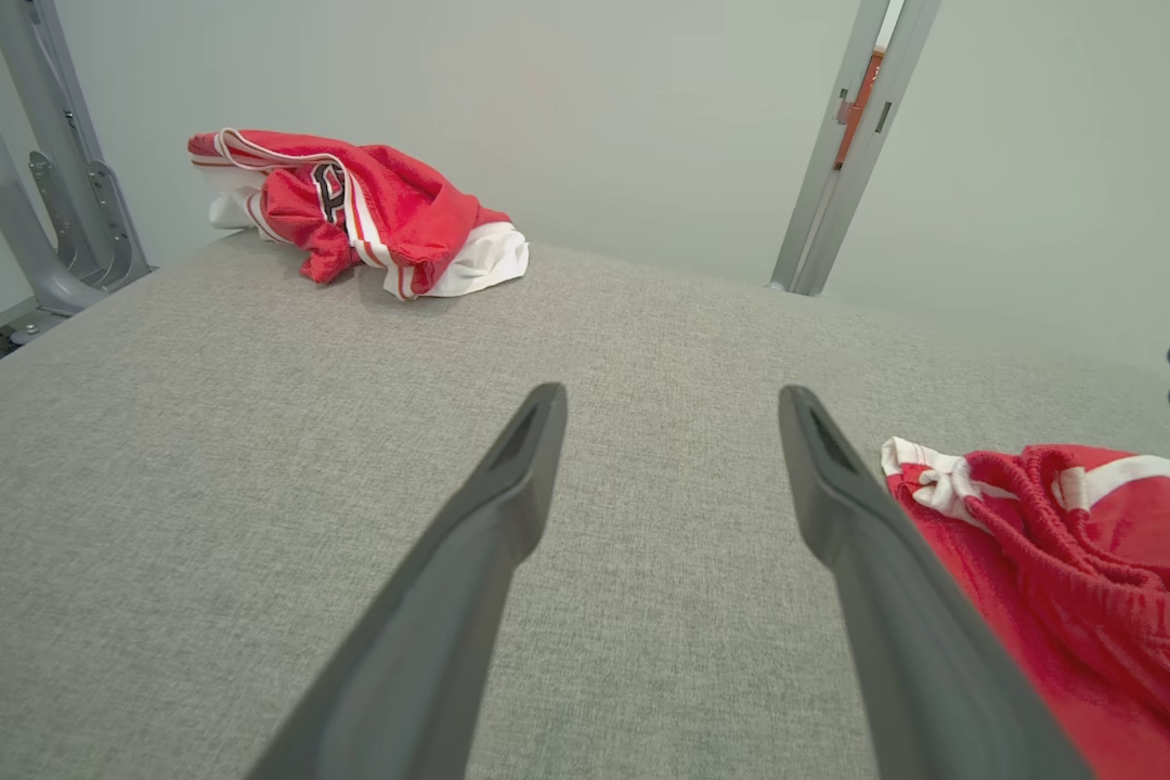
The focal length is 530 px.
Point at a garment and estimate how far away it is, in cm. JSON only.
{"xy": [340, 198], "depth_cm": 33.6}
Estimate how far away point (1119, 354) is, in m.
0.779
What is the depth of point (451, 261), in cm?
32.5
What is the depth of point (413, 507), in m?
0.213
